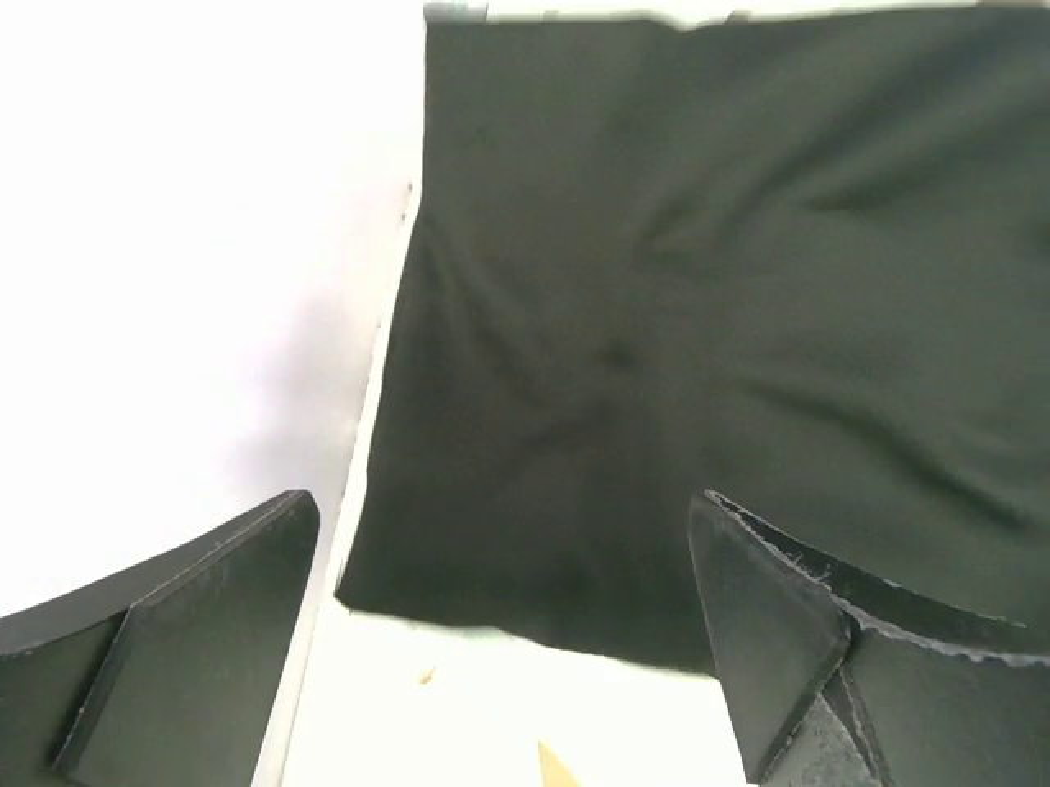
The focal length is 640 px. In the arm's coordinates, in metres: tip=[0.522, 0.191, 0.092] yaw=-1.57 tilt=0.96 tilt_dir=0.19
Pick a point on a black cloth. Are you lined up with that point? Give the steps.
Black cloth: pixel (734, 261)
Spot straight below the gripper: (565, 489)
Offset right in the image ≈ 0.058 m
Offset up in the image ≈ 0.076 m
Image right, in the arm's axes = (cos(yaw), sin(yaw)) = (cos(-1.57), sin(-1.57)) = (0.001, -1.000)
Image up, in the arm's axes = (-sin(yaw), cos(yaw)) = (1.000, 0.001)
Move = offset right × image right + offset up × image up = 0.058 × (0.001, -1.000) + 0.076 × (1.000, 0.001) = (0.076, -0.058) m
Target = tip + move = (0.522, 0.191) + (0.076, -0.058) = (0.598, 0.133) m
Distance to move = √(0.076² + (-0.058)²) = 0.096 m
Lined up (within 0.02 m)? 0.096 ≥ 0.02, so no
